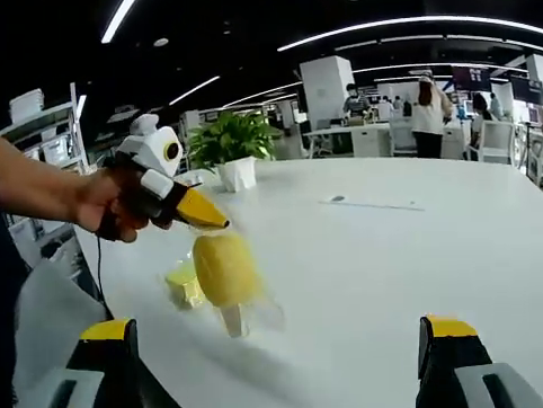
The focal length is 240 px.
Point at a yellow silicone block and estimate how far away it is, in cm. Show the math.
Location: (230, 283)
Opposite edges: (212, 236), (238, 303)
Size in the image = √((238 − 212)² + (303 − 236)²) = 72 px
Actual size ≈ 6.8 cm
Depth = focal length × actual size / size in the image = 240 × 6.8 / 72 = 22.7 cm
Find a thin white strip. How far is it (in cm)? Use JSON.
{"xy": [215, 78], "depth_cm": 497.0}
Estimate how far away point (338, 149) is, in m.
4.065
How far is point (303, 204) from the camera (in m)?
0.665
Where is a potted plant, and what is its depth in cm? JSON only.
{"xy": [228, 143], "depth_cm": 77.8}
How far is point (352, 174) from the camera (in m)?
0.864
